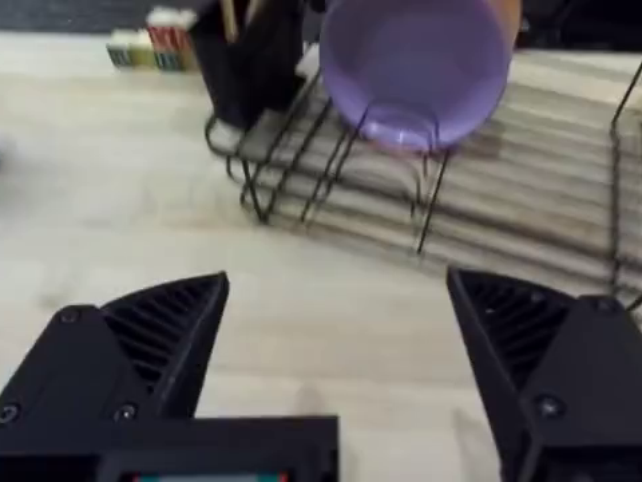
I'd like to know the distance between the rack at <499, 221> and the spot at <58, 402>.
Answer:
approximately 42.1 centimeters
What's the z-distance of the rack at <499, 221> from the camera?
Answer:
approximately 46.3 centimeters
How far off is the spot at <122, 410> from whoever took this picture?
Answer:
approximately 11.5 centimeters
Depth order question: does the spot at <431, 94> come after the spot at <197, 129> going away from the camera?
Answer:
no
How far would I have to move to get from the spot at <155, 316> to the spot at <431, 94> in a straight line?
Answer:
approximately 39.6 centimeters
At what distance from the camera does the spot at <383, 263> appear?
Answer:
approximately 43.9 centimeters
